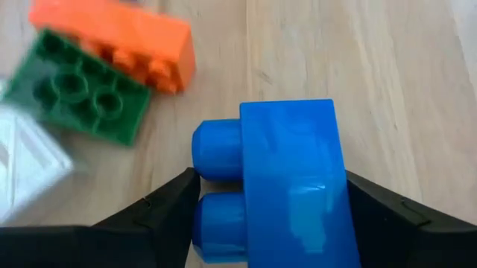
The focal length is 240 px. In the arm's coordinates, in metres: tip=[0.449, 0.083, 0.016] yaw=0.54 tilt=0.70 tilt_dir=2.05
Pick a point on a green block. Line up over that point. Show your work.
Green block: pixel (74, 88)
Going straight down, the gripper lands at: (262, 175)
Gap right in the picture ≈ -0.077 m
Gap up in the picture ≈ 0.030 m
Picture right, in the arm's axes = (cos(yaw), sin(yaw)) = (cos(0.54), sin(0.54)) = (0.858, 0.514)
Picture up, in the arm's axes = (-sin(yaw), cos(yaw)) = (-0.514, 0.858)
Move = gap right × picture right + gap up × picture up = -0.077 × (0.858, 0.514) + 0.030 × (-0.514, 0.858) = (-0.081, -0.014) m
New position = tip + move = (0.449, 0.083) + (-0.081, -0.014) = (0.368, 0.069) m
Length of the move = √((-0.081)² + (-0.014)²) = 0.082 m
Lined up before the move (within 0.02 m)? 0.082 ≥ 0.02, so no
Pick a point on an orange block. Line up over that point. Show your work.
Orange block: pixel (112, 37)
Going straight down, the gripper lands at: (262, 175)
Gap right in the picture ≈ -0.063 m
Gap up in the picture ≈ 0.050 m
Picture right, in the arm's axes = (cos(yaw), sin(yaw)) = (cos(0.54), sin(0.54)) = (0.858, 0.514)
Picture up, in the arm's axes = (-sin(yaw), cos(yaw)) = (-0.514, 0.858)
Move = gap right × picture right + gap up × picture up = -0.063 × (0.858, 0.514) + 0.050 × (-0.514, 0.858) = (-0.080, 0.011) m
New position = tip + move = (0.449, 0.083) + (-0.080, 0.011) = (0.369, 0.094) m
Length of the move = √((-0.080)² + 0.011²) = 0.081 m
Lined up before the move (within 0.02 m)? 0.081 ≥ 0.02, so no
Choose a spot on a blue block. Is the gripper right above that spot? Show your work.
Blue block: pixel (290, 179)
Going straight down, the gripper lands at: (262, 175)
Gap right in the picture ≈ 0.006 m
Gap up in the picture ≈ -0.005 m
Picture right, in the arm's axes = (cos(yaw), sin(yaw)) = (cos(0.54), sin(0.54)) = (0.858, 0.514)
Picture up, in the arm's axes = (-sin(yaw), cos(yaw)) = (-0.514, 0.858)
Move = gap right × picture right + gap up × picture up = 0.006 × (0.858, 0.514) + (-0.005) × (-0.514, 0.858) = (0.008, -0.001) m
New position = tip + move = (0.449, 0.083) + (0.008, -0.001) = (0.457, 0.082) m
Length of the move = √(0.008² + (-0.001)²) = 0.008 m
Lined up (within 0.02 m)? 0.008 < 0.02, so yes
